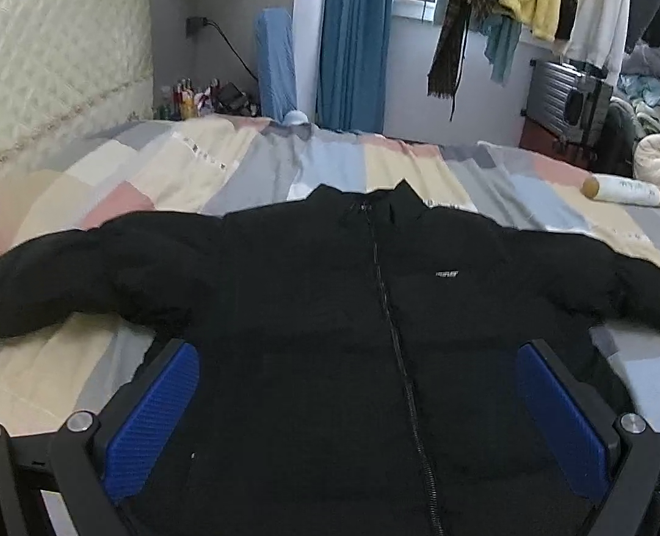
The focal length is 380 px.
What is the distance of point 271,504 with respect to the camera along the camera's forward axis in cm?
25.8

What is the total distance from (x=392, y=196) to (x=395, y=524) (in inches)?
20.01

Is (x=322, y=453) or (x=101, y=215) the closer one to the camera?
(x=322, y=453)

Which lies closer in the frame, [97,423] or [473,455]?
[97,423]

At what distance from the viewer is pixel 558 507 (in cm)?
23.4

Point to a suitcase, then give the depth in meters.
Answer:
(568, 93), 1.521 meters

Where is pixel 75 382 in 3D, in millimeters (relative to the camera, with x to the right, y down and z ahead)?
(-304, 143, 358)

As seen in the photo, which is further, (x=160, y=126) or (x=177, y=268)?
(x=160, y=126)

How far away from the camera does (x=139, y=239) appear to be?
17.38 inches

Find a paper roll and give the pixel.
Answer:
(629, 192)

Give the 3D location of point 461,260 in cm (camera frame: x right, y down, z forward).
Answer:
(18.9, -0.9, 52.0)

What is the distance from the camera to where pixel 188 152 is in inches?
30.32

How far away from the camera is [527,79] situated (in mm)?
1931

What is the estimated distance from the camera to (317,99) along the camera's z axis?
208.1cm

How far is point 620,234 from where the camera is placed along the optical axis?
0.685 meters

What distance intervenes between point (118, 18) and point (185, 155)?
1.737 ft

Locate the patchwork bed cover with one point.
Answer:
(251, 173)

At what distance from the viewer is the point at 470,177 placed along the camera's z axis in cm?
83.1

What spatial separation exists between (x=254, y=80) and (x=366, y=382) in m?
1.367

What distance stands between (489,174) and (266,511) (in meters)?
0.858

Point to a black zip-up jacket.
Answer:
[335, 320]
